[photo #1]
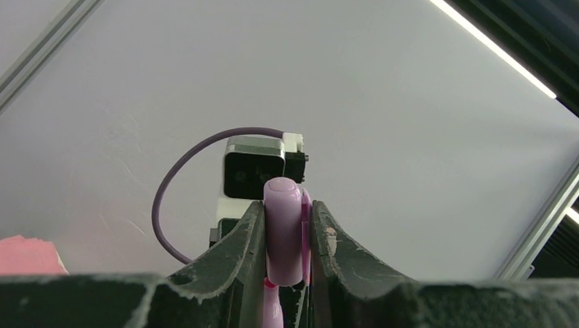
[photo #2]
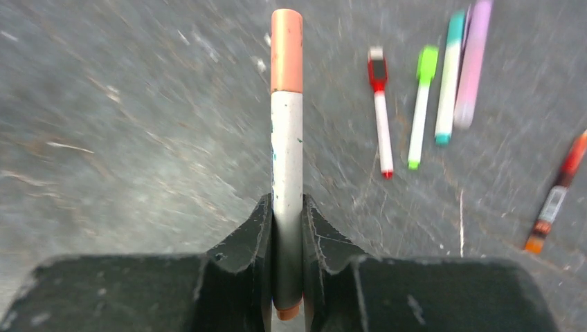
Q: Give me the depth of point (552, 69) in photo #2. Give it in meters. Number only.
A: 0.271
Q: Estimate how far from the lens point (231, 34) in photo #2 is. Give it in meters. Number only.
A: 0.266
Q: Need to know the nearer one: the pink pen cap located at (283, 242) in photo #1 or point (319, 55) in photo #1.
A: pink pen cap located at (283, 242) in photo #1
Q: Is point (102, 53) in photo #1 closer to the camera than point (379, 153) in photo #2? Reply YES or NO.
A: NO.
